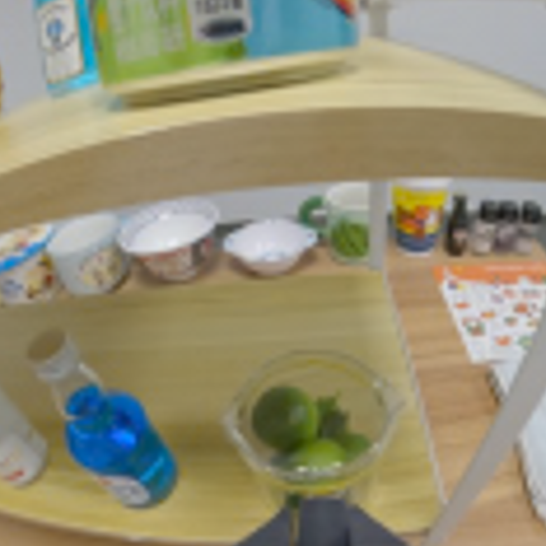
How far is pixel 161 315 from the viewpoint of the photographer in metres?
0.290

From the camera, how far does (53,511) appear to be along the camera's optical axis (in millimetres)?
167

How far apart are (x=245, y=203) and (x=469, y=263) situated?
1.576m

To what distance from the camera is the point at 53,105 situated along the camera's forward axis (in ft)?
0.416

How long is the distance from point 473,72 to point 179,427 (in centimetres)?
20.9

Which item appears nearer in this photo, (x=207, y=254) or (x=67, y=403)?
(x=67, y=403)

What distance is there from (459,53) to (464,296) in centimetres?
160.2

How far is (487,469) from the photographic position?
0.101 meters

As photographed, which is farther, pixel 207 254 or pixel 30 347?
pixel 207 254

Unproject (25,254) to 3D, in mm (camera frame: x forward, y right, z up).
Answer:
(540, -378, 38)

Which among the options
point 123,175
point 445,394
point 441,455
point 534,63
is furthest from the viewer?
point 534,63

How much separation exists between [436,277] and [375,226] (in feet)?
1.003

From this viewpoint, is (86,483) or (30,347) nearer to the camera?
(30,347)

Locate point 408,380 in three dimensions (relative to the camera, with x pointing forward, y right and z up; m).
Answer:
(0.215, 0.076, -0.060)

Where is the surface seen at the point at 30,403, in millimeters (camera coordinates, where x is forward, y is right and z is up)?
(231, -167, -83)

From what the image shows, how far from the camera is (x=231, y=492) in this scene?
173mm

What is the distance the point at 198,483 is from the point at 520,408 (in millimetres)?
154

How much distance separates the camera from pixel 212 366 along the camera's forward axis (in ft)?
0.797

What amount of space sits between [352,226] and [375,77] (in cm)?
47.8

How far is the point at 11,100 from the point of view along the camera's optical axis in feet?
4.477

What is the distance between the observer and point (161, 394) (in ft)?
0.749

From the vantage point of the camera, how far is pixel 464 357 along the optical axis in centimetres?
41.7

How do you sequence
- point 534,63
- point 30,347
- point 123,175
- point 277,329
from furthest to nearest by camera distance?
point 534,63
point 277,329
point 30,347
point 123,175
